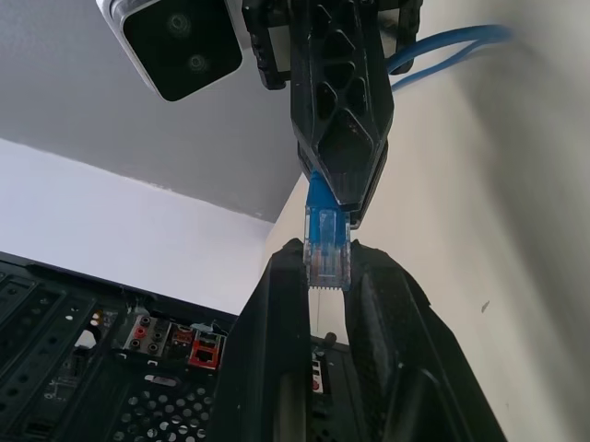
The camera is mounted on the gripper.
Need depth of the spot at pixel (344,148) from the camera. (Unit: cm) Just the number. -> 10.0
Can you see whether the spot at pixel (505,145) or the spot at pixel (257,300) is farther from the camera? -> spot at pixel (505,145)
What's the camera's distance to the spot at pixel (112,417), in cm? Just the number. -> 20.6
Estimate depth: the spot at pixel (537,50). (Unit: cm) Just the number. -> 19.9
